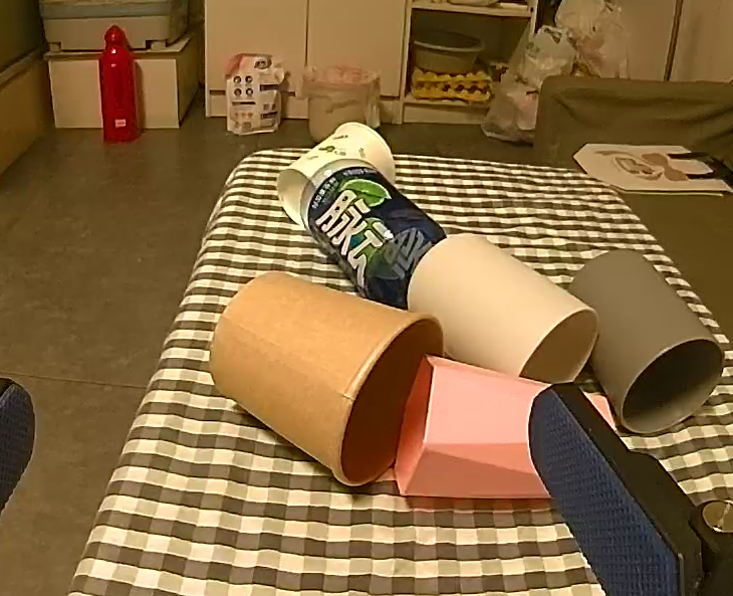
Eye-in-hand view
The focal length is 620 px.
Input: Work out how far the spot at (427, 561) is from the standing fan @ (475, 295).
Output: This photo doesn't show any standing fan.
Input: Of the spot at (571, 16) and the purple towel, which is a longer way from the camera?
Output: No purple towel in view, so I can't say.
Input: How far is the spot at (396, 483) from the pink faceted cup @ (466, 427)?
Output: about 5.9 centimeters
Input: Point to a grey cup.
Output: (653, 346)
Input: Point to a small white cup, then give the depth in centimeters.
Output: (354, 148), 49.4 centimeters
